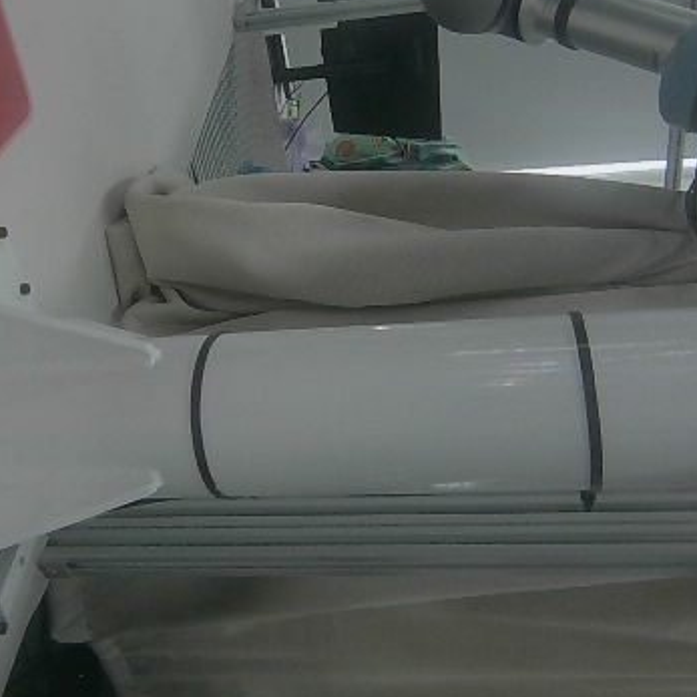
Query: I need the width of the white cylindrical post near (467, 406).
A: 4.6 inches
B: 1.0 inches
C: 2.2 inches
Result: A
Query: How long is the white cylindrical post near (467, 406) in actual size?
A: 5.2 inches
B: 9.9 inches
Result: B
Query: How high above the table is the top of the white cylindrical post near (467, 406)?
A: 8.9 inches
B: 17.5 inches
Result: B
